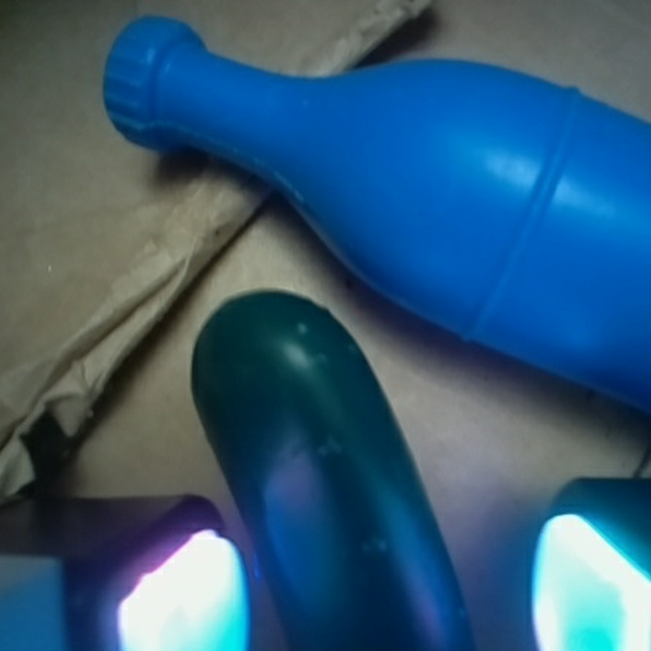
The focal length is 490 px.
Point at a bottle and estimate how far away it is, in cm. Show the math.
Location: (588, 245)
Opposite edges: (452, 330), (554, 85)
Apparent size = √((554 − 452)² + (330 − 85)²) = 265 px
True size ≈ 3.1 cm
Distance = focal length × true size ÷ apparent size = 490 × 3.1 ÷ 265 = 5.7 cm
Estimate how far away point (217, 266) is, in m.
0.076
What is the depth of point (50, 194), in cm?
7.6
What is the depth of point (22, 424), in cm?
6.2
